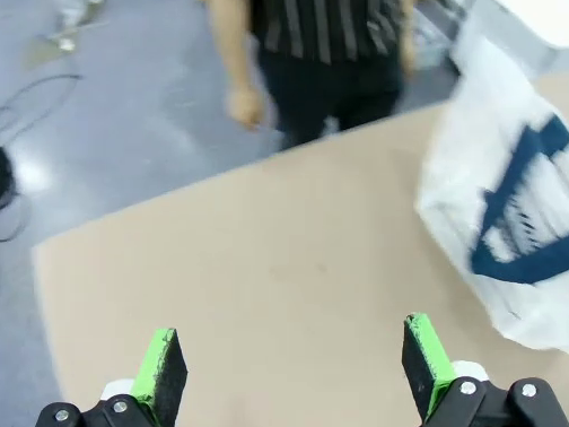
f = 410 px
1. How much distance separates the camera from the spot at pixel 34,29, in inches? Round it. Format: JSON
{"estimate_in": 90}
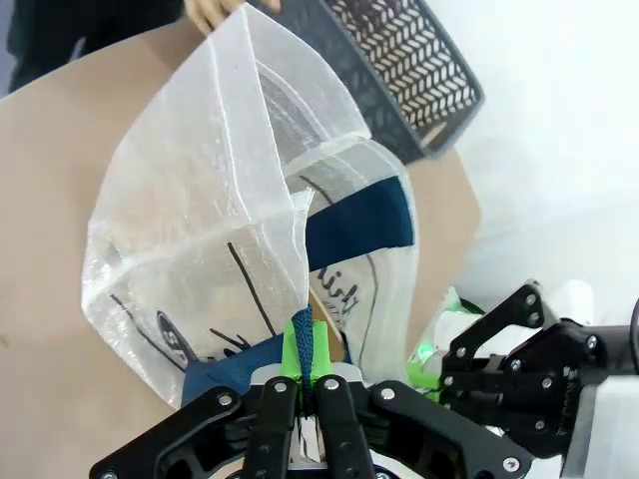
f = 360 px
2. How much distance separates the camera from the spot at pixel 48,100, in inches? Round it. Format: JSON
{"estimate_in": 10}
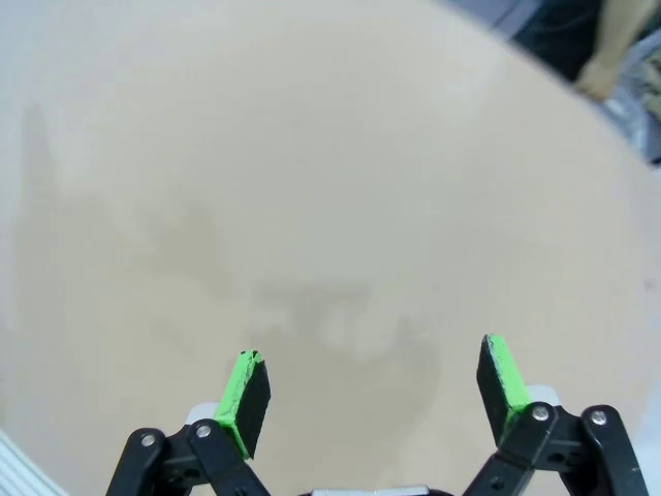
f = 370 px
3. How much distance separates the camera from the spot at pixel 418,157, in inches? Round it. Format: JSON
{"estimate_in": 13}
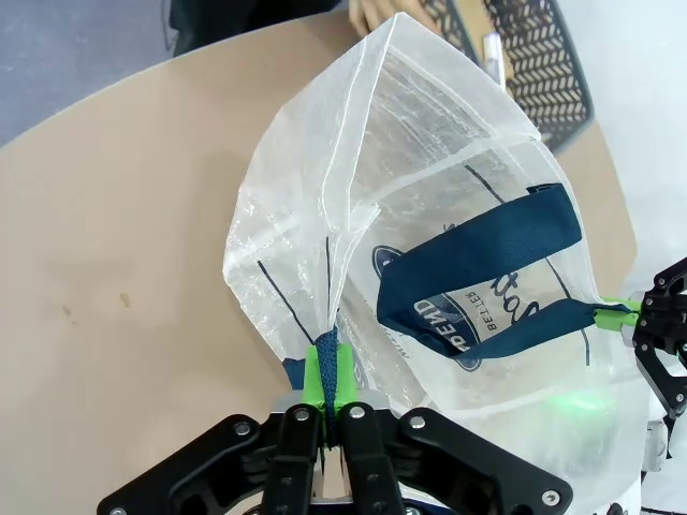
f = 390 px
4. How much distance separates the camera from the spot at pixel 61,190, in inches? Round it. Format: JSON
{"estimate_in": 11}
